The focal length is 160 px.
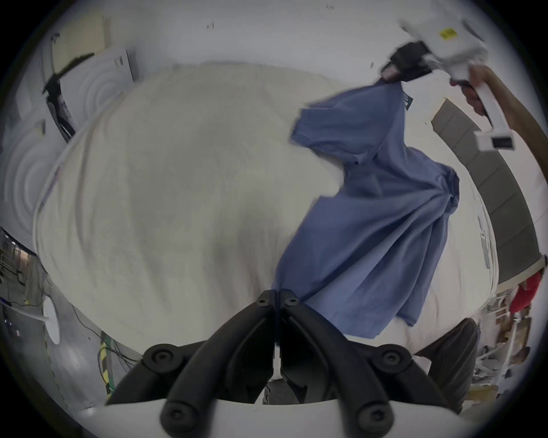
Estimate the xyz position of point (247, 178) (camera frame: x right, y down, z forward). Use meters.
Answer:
(-0.040, -0.060, 0.232)

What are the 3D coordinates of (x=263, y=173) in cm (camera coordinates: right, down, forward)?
(-1.7, -7.0, 23.9)

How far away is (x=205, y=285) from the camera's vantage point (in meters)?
0.168

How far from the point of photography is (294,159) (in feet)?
0.847

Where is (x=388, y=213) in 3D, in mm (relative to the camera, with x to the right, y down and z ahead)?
(164, -9, 197)

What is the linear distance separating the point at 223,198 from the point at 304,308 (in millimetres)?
178

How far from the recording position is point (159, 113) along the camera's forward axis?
1.012 ft

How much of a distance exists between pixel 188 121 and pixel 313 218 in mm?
335

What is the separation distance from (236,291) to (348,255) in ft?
0.450

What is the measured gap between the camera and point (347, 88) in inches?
23.63

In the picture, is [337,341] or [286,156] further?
[286,156]

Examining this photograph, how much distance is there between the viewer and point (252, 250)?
0.191 meters

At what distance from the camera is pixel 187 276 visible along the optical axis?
6.63 inches

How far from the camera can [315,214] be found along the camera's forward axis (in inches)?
8.22

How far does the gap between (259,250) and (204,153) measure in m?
0.190

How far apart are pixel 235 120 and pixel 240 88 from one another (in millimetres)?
227

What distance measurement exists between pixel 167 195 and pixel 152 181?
4.9 cm

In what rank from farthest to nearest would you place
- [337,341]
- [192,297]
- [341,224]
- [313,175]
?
[313,175]
[341,224]
[192,297]
[337,341]

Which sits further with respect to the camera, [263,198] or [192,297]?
[263,198]

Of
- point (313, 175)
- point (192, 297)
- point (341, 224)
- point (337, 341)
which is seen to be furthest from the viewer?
point (313, 175)

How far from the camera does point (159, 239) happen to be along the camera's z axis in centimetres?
18.0

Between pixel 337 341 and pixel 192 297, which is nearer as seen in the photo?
pixel 337 341

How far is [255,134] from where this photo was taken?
27.9 cm
